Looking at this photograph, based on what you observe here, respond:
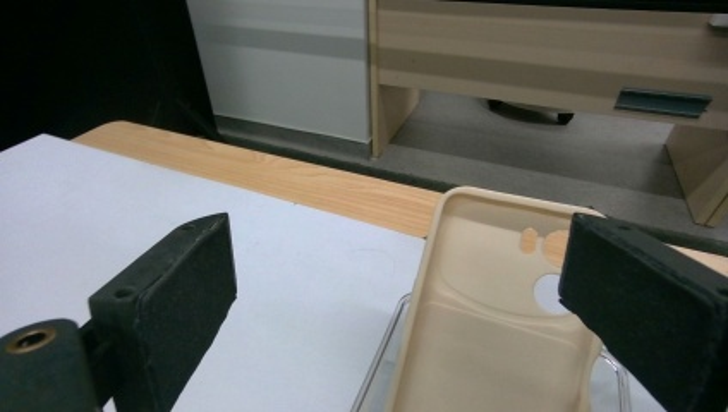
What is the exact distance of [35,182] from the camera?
0.413m

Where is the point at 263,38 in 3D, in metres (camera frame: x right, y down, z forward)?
(-0.390, -0.654, 1.457)

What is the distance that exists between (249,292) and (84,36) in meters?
1.370

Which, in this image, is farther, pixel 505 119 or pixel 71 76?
pixel 505 119

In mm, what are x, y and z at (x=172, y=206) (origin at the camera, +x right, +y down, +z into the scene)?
(-190, 1, 371)

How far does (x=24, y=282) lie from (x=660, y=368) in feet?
1.317

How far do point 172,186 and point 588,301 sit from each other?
0.407 meters

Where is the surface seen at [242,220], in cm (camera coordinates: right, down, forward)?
(-11.3, 1.4, 35.1)

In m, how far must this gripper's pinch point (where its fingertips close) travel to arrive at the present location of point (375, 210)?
0.273

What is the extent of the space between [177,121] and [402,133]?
964mm

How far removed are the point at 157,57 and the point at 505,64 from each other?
1197mm

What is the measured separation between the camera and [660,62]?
1.005 meters

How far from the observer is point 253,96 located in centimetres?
166.0

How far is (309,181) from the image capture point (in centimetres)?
43.1

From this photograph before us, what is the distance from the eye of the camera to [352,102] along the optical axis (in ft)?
4.803

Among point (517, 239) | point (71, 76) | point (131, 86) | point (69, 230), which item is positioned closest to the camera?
point (517, 239)

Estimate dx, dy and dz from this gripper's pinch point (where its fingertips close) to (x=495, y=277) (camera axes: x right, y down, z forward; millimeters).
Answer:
(54, 28, 65)

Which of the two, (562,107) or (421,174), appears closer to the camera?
(562,107)

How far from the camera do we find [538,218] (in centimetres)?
17.6

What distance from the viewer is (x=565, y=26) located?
104.6cm

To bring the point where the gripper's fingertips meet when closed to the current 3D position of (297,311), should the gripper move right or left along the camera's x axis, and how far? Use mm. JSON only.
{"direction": "left", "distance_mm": 56}

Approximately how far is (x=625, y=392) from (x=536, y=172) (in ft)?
4.555

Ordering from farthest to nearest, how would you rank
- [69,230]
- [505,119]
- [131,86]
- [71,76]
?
[505,119]
[131,86]
[71,76]
[69,230]

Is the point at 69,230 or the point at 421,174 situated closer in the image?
the point at 69,230

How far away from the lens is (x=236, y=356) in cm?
24.3

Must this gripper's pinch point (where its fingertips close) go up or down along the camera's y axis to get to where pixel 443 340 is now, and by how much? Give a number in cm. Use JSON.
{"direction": "down", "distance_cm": 5.7}

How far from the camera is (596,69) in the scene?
3.543 feet
